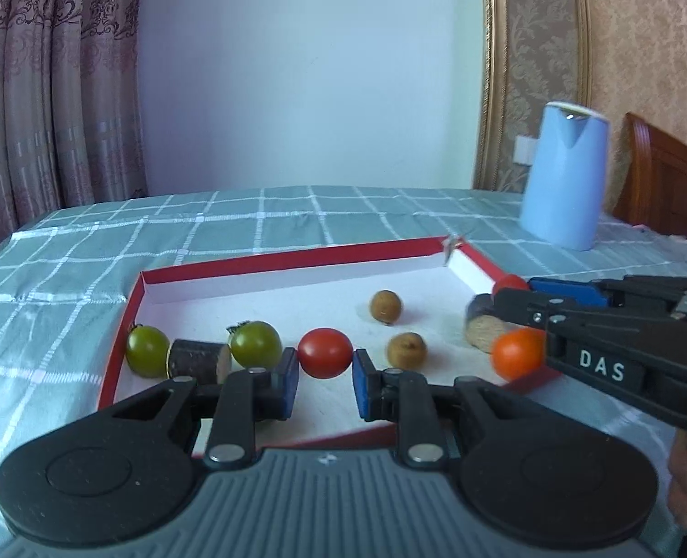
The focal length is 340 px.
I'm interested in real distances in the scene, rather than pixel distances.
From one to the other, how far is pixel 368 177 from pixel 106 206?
32.83 inches

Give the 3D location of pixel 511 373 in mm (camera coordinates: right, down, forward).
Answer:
(115, 64, 205)

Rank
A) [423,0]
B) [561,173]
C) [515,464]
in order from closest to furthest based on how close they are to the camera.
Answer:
[515,464] < [561,173] < [423,0]

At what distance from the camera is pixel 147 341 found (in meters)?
0.191

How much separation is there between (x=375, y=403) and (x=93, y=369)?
0.221 meters

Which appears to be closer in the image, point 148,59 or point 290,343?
point 290,343

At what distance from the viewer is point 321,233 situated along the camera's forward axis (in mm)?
443

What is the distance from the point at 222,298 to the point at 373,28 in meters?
1.029

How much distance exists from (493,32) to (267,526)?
1.153 meters

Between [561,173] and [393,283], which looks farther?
[561,173]

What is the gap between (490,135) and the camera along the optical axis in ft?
2.997

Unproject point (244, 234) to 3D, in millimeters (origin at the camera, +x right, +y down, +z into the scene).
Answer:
(-130, -59, 429)

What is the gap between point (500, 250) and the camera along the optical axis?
1.416 feet

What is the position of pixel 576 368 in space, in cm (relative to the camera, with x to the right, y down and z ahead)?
(8.6, 3.3, 10.0)

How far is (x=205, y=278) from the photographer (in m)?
0.285

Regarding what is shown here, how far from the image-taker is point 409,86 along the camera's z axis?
963 mm

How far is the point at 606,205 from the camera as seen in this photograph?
997 millimetres

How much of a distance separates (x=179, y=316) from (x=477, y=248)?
0.368 m

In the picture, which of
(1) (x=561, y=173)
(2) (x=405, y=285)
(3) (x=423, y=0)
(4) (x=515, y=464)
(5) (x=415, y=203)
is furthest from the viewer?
(3) (x=423, y=0)

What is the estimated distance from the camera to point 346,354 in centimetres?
14.5

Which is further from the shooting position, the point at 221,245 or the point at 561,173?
the point at 561,173

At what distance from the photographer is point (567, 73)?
0.779 meters

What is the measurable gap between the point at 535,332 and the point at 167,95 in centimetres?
131.7
